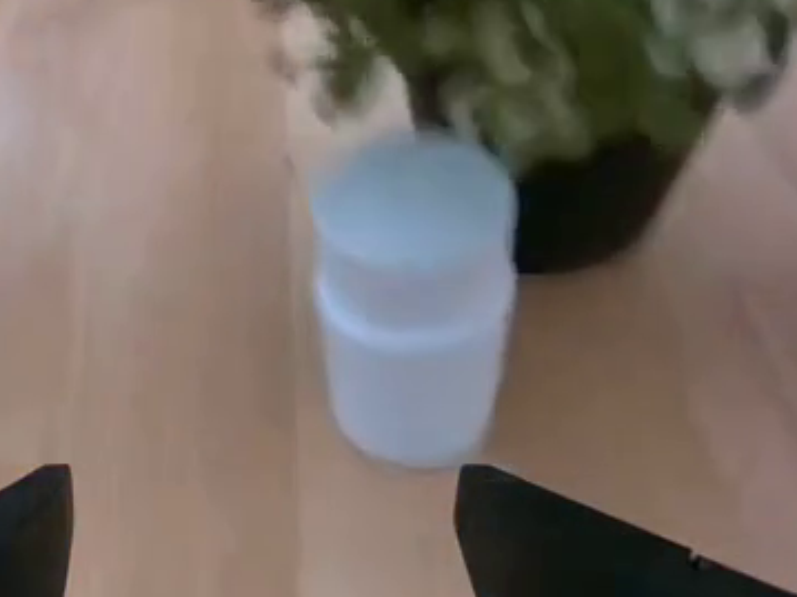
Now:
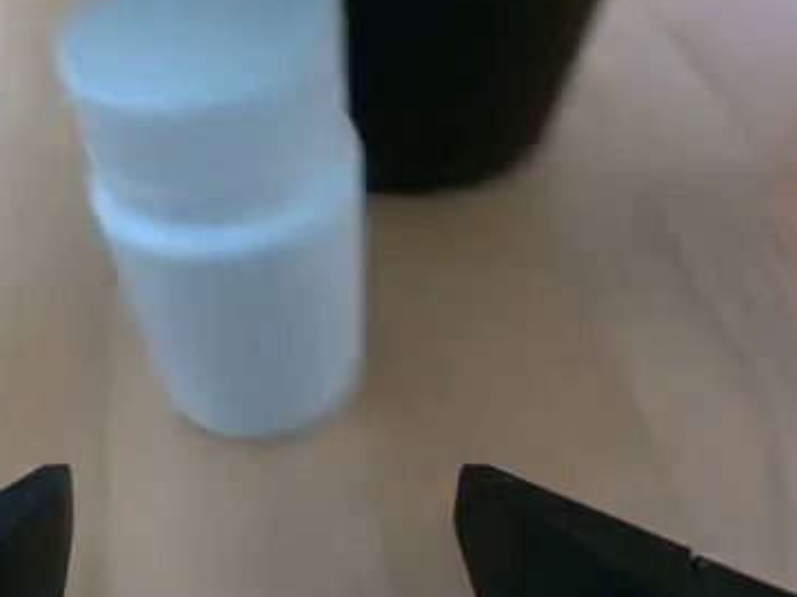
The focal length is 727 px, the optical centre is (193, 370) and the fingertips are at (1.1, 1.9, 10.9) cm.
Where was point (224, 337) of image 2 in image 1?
[396, 397]
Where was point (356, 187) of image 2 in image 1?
[507, 308]
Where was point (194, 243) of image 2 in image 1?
[387, 338]
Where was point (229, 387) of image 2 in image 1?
[392, 430]
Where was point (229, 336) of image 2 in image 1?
[400, 397]
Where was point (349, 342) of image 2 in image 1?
[484, 409]
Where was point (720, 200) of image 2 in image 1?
[795, 290]
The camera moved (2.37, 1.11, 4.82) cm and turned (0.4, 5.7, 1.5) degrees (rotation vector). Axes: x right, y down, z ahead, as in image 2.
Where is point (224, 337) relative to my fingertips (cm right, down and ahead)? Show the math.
In image 1: (396, 397)
Lens distortion: small
With the camera's turn undone = (396, 397) rotated by (-0.4, -5.7, -1.5) degrees = (321, 397)
Parallax in x = 321 - 224 = 97 px
Pixels from centre = 321 - 193 = 128 px
Depth = (focal length · move right - pixels from centre · move ahead) / parallax = (727 · 2.37 - 128 · 4.82) / 97 = (1722.99 - 616.96) / 97 = 1106.03 / 97 = 11.4 cm
Right of the camera = (x - centre x) · depth / focal length = (224 - 193) · 11.4 / 727 = 0.5 cm
Down from the camera = (y - centre y) · depth / focal length = (337 - 370) · 11.4 / 727 = -0.5 cm
From the fingertips = (right, down, depth) - fingertips = (0.5, -0.5, 11.4) - (1.1, 1.9, 10.9) = (-0.6, -2.4, 0.5) cm
If I closed now, would that point be between the fingertips? no
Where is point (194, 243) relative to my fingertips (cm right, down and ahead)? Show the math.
In image 1: (387, 338)
Lens distortion: small
With the camera's turn undone = (387, 338) rotated by (-0.4, -5.7, -1.5) degrees = (310, 340)
Parallax in x = 310 - 194 = 116 px
Pixels from centre = 310 - 193 = 117 px
Depth = (focal length · move right - pixels from centre · move ahead) / parallax = (727 · 2.37 - 117 · 4.82) / 116 = (1722.99 - 563.94) / 116 = 1159.05 / 116 = 10.0 cm
Right of the camera = (x - centre x) · depth / focal length = (194 - 193) · 10.0 / 727 = 0.0 cm
Down from the camera = (y - centre y) · depth / focal length = (243 - 370) · 10.0 / 727 = -1.7 cm
From the fingertips = (right, down, depth) - fingertips = (0.0, -1.7, 10.0) - (1.1, 1.9, 10.9) = (-1.1, -3.6, -0.9) cm
If I closed now, would that point be between the fingertips? no
